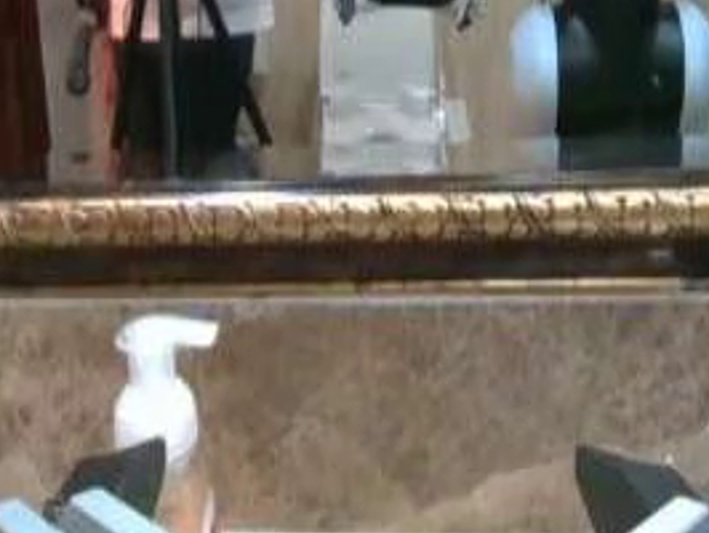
Does the point at (382, 235) appear closer to the camera than the point at (121, 30) in this picture? Yes or no?
=> yes
The point at (510, 478) is how far from the point at (382, 235)? A rough figure will do. Say it as you would aloud.
=> fourteen centimetres
i need the depth for the point at (334, 497)
A rough figure will do. Say it as you would aloud.
=> fifty-seven centimetres
Can you measure the point at (499, 409) to the point at (334, 497)? A rough figure will do. Say it as you would aloud.
=> eleven centimetres
